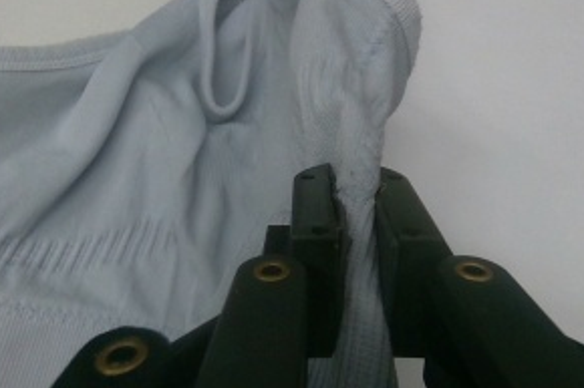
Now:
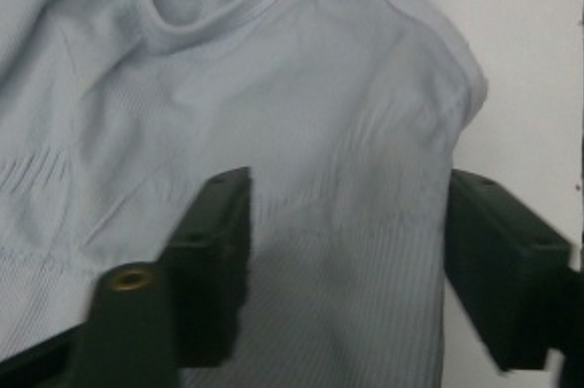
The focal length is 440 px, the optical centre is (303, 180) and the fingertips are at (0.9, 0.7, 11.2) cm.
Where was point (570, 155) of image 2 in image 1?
out of view
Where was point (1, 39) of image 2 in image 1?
[100, 106]
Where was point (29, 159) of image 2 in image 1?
[130, 229]
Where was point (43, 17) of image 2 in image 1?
[134, 84]
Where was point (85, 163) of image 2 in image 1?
[188, 233]
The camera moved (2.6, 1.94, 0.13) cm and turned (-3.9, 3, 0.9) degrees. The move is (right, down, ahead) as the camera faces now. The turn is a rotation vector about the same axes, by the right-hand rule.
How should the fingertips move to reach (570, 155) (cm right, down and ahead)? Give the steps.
Match in image 1: out of view, so can't triangulate
Depth by eye: about 22.8 cm
Right of the camera: about 14.0 cm
Down from the camera: about -1.3 cm
Offset = (right, down, depth) - fingertips = (14.0, -1.3, 22.8) - (0.9, 0.7, 11.2) = (13.1, -2.0, 11.6) cm
Between the fingers? no
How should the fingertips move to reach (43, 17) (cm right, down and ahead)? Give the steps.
Match in image 1: (134, 84)
Lens distortion: small
Without the rotation = (134, 84) rotated by (3.9, -3, -0.9) degrees = (102, 53)
Disparity in x = 102 - 43 = 59 px
Pixels from centre = 102 - 303 = -201 px
Depth = (focal length * move right - pixels from centre * move ahead) / disparity = (440 * 2.6 - (-201) * 0.13) / 59 = (1144 - (-26.13)) / 59 = 1170.13 / 59 = 19.8 cm
Right of the camera: about -11.9 cm
Down from the camera: about -7.5 cm
Offset = (right, down, depth) - fingertips = (-11.9, -7.5, 19.8) - (0.9, 0.7, 11.2) = (-12.8, -8.2, 8.6) cm
Between the fingers? no
